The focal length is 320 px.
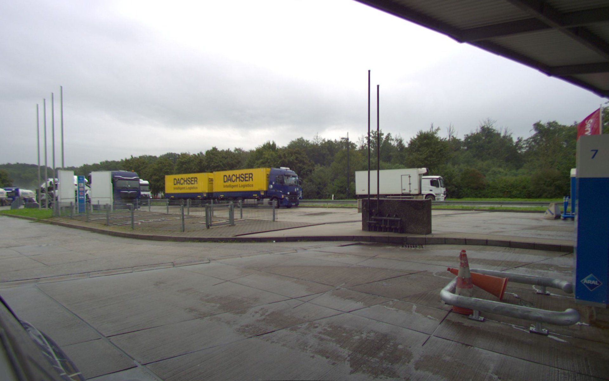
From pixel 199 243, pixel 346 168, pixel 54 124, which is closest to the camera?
pixel 199 243

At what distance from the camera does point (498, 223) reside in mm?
14570

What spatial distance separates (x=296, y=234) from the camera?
32.5 feet

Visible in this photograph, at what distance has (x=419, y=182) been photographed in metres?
35.7

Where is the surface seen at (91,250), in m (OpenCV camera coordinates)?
(-5.83, 1.65, 8.84)

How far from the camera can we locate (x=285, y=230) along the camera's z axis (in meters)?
11.3

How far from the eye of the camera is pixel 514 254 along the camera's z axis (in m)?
7.34

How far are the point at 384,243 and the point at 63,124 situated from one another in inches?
1081

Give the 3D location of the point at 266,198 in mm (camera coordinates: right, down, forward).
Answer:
(-3389, 880, 32645)

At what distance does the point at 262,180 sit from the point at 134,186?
12190mm

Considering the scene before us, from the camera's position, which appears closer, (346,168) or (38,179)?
(38,179)

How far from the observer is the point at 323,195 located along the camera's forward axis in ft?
170

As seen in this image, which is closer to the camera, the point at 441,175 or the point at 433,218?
the point at 433,218

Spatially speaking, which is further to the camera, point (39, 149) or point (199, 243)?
point (39, 149)

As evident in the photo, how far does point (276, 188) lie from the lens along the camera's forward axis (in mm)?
30934

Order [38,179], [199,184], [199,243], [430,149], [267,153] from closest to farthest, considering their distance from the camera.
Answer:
[199,243]
[38,179]
[199,184]
[430,149]
[267,153]

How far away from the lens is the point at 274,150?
56757 mm

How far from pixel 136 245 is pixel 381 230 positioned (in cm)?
767

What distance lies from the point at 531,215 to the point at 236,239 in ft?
59.4

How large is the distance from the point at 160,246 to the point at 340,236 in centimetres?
536

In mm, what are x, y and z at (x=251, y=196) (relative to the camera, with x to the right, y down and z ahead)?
(-5012, 688, 32538)

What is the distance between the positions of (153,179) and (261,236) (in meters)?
64.7

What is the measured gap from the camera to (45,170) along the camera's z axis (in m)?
28.3
